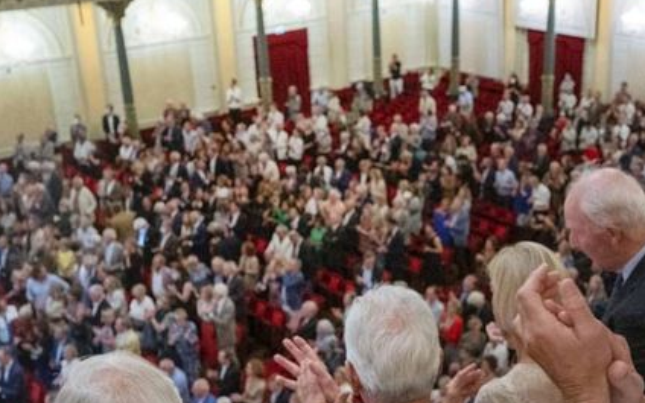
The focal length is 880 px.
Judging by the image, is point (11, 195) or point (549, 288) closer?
point (549, 288)

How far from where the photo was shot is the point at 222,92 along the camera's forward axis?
21723mm

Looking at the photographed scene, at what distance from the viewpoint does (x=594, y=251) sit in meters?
2.95

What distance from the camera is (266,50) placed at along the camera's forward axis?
20.1m

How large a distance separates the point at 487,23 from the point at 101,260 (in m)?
15.4

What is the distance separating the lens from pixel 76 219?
12.4 meters

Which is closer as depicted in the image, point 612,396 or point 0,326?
point 612,396

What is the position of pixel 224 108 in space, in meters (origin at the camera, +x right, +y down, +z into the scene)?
(-2.28, -2.20, 21.62)

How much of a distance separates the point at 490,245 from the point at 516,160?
435 centimetres

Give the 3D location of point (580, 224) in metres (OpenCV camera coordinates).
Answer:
(0.89, 0.08, 2.93)

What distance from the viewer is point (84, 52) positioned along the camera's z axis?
1984 cm

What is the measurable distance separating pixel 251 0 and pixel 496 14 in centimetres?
643

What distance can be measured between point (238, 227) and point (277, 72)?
11320 mm

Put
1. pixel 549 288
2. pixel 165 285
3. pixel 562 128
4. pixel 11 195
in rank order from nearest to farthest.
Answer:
1. pixel 549 288
2. pixel 165 285
3. pixel 11 195
4. pixel 562 128

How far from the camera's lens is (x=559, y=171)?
12572mm

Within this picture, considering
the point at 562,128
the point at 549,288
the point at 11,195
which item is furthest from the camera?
the point at 562,128

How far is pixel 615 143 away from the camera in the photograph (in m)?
14.7

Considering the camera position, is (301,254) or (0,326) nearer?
(0,326)

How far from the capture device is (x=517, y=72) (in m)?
22.9

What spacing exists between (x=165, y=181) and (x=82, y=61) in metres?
7.11

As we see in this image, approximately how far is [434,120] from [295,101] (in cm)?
367

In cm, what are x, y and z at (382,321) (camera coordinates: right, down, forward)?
(16, 32, 234)

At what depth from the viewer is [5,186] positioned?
13830 millimetres
